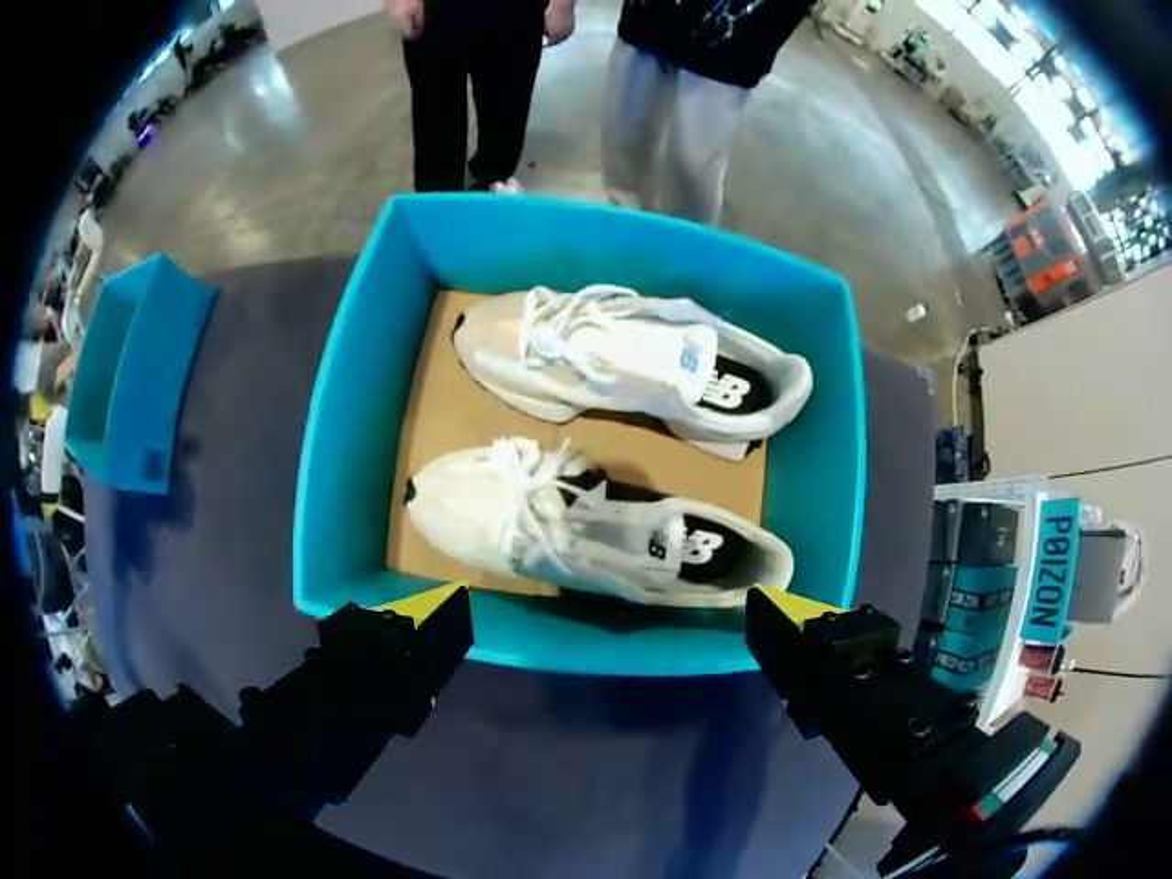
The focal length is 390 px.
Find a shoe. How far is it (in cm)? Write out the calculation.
Position in the image: (515, 508)
Endpoints: (587, 590), (609, 481)
Span in the image = sqrt((609 - 587)^2 + (590 - 481)^2) = 111 px
Physical span ≈ 7.4 cm
Depth = focal length * physical span / span in the image = 390 * 7.4 / 111 = 26.0 cm
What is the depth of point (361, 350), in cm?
22.6
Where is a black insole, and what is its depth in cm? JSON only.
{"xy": [738, 389], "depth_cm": 31.3}
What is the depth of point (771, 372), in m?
0.29
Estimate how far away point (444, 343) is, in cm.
33.4
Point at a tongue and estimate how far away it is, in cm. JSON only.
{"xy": [672, 356], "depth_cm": 25.5}
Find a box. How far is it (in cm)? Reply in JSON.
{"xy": [433, 242], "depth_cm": 26.5}
